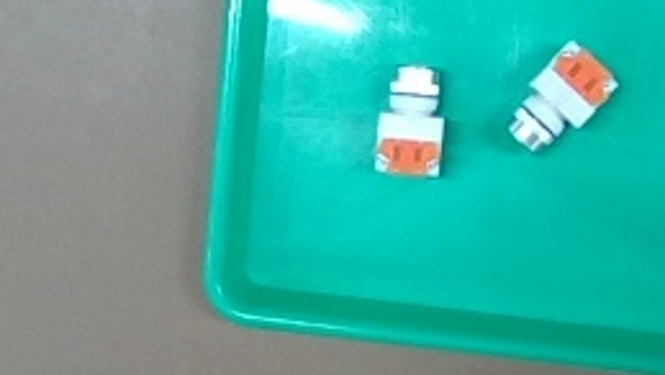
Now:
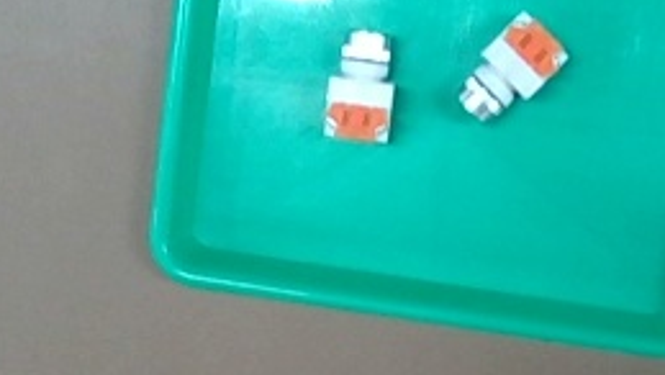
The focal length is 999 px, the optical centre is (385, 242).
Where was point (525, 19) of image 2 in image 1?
[573, 48]
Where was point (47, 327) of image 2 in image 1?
[103, 370]
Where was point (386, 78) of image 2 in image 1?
[435, 112]
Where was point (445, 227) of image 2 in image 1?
[498, 258]
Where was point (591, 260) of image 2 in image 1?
[646, 286]
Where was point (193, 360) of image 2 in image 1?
out of view
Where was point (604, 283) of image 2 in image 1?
[660, 309]
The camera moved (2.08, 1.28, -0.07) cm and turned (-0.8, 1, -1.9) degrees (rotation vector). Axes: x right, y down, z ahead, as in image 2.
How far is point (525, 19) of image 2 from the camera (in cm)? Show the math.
In image 1: (573, 48)
Lens distortion: small
Without the rotation = (573, 48) rotated by (0.8, -1, 1.9) degrees = (562, 40)
Parallax in x = 562 - 525 = 37 px
Pixels from centre = 562 - 385 = 177 px
Depth = (focal length × move right - pixels from centre × move ahead) / parallax = (999 × 2.08 - 177 × (-0.07)) / 37 = (2077.92 - (-12.39)) / 37 = 2090.31 / 37 = 56.5 cm
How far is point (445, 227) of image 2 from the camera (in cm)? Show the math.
In image 1: (498, 258)
Lens distortion: small
Without the rotation = (498, 258) rotated by (0.8, -1, 1.9) degrees = (480, 247)
Parallax in x = 480 - 445 = 35 px
Pixels from centre = 480 - 385 = 95 px
Depth = (focal length × move right - pixels from centre × move ahead) / parallax = (999 × 2.08 - 95 × (-0.07)) / 35 = (2077.92 - (-6.65)) / 35 = 2084.57 / 35 = 59.6 cm
